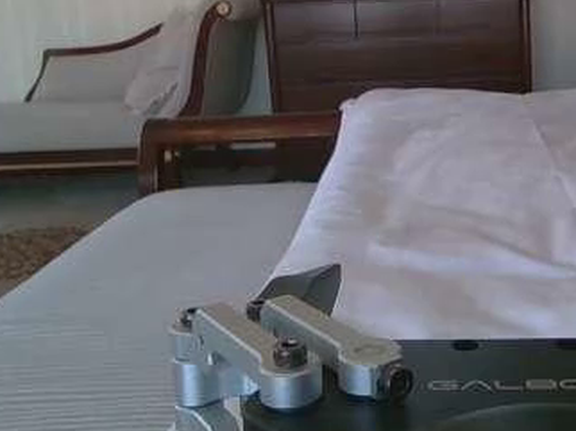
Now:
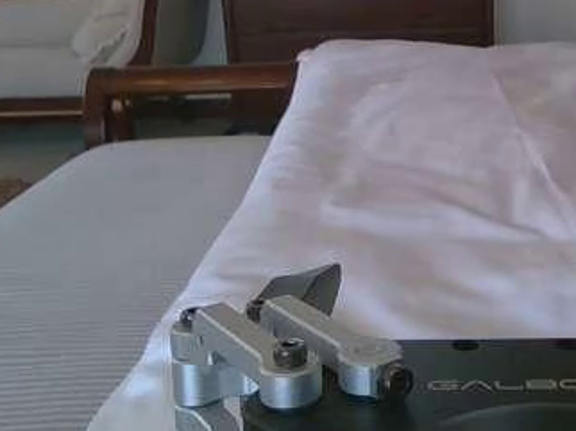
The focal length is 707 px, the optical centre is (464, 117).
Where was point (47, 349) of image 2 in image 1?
[107, 386]
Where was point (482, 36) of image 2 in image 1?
[520, 83]
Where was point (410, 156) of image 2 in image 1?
[452, 198]
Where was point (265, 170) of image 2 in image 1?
[313, 213]
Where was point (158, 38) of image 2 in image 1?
[206, 90]
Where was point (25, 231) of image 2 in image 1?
[85, 275]
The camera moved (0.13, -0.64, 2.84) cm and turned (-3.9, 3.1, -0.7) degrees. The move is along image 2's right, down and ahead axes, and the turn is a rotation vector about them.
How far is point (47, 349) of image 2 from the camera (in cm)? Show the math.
Match in image 1: (107, 386)
Lens distortion: small
Corrected for the turn = (107, 386) rotated by (3.9, -3.1, 0.7) degrees = (64, 335)
Shift in x = 64 - 47 = 17 px
Pixels from centre = 64 - 464 = -400 px
Depth = (focal length * move right - pixels from centre * move ahead) / shift = (707 * 0.13 - (-400) * 2.84) / 17 = (91.91 - (-1136)) / 17 = 1227.91 / 17 = 72.2 cm
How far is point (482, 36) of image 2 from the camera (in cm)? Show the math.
Match in image 1: (520, 83)
Lens distortion: small
Corrected for the turn = (520, 83) rotated by (3.9, -3.1, 0.7) degrees = (483, 35)
Shift in x = 483 - 482 = 1 px, too small to triangulate
Depth ≈ 305.2 cm
